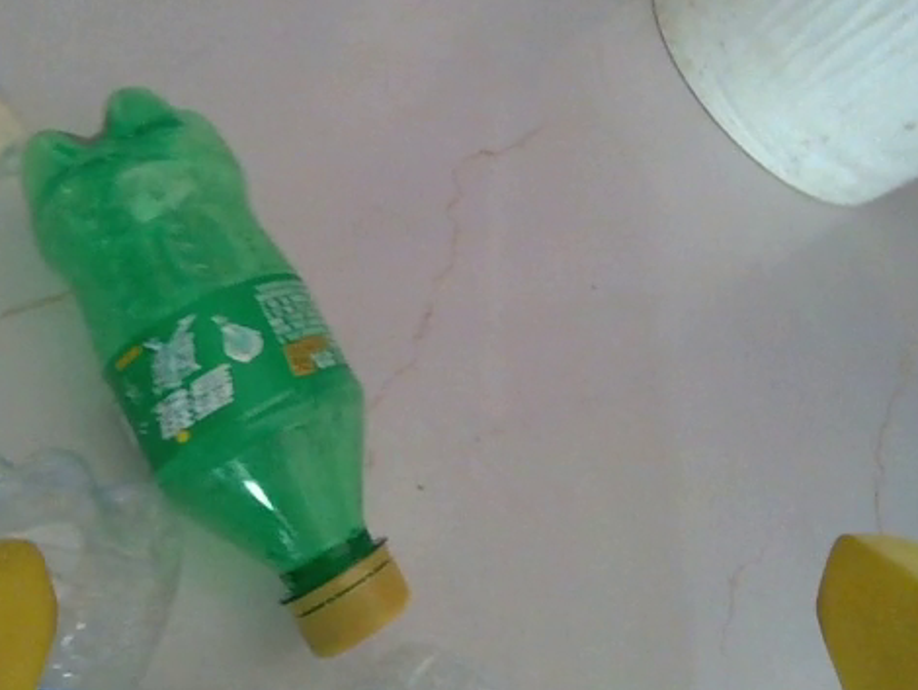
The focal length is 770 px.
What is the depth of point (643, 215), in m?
0.387
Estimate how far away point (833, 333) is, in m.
0.419
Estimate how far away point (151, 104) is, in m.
0.212
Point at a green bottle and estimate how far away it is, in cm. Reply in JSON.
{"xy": [196, 372], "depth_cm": 18.6}
